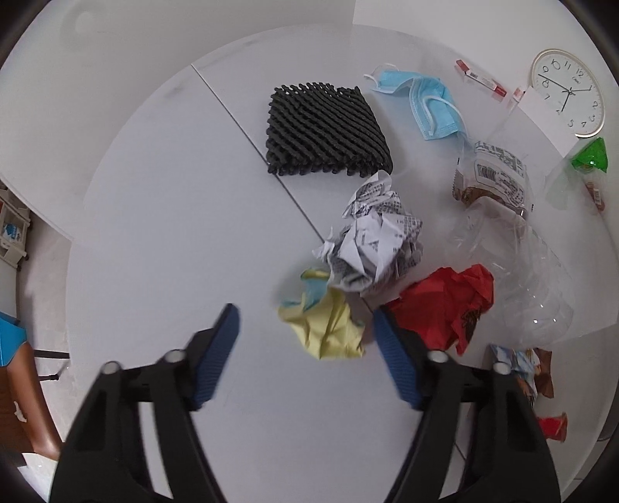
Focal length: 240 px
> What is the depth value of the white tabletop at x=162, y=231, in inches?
Around 6.3 inches
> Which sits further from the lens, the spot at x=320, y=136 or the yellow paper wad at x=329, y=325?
The spot at x=320, y=136
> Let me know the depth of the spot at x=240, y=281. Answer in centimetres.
Around 14.9 centimetres
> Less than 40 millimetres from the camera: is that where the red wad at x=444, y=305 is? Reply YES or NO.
NO
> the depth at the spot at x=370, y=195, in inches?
Around 5.3 inches
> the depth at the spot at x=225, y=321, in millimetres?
Around 96 millimetres
